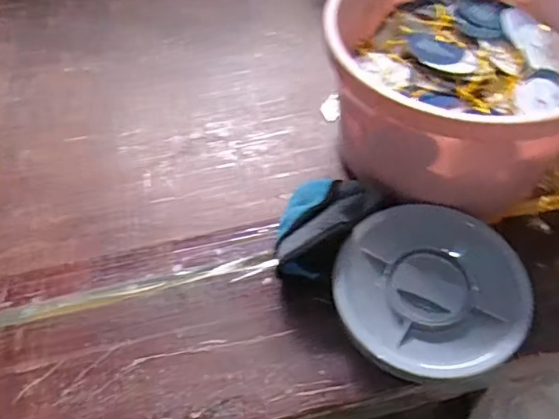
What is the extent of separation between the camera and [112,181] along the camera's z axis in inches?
19.22

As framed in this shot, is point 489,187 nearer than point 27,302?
Yes

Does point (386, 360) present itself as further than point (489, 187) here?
No

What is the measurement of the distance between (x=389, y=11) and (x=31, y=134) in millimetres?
387

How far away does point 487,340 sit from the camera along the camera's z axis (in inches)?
13.58

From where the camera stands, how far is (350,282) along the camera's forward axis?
372 mm

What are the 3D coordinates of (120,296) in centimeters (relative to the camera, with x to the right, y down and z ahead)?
(-13.2, 7.2, 42.1)

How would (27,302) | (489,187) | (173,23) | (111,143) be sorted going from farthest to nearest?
1. (173,23)
2. (111,143)
3. (27,302)
4. (489,187)

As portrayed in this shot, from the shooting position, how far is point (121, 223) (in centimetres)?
46.4

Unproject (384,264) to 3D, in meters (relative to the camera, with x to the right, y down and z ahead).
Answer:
(0.080, 0.042, 0.383)

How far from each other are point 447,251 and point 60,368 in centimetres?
30.9

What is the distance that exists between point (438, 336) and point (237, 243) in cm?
18.3

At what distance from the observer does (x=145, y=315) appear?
0.409m

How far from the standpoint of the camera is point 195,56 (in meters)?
0.590

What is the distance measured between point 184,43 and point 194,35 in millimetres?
17

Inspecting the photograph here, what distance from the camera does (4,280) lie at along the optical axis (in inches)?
17.26

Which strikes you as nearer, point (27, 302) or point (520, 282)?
point (520, 282)

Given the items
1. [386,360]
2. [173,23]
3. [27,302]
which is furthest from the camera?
[173,23]

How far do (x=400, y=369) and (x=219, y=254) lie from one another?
0.592 feet

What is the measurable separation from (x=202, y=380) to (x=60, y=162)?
27.5 centimetres

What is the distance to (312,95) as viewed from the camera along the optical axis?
54.0cm

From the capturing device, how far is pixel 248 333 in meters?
0.395

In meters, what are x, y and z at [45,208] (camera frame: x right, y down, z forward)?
(-0.220, -0.001, 0.479)
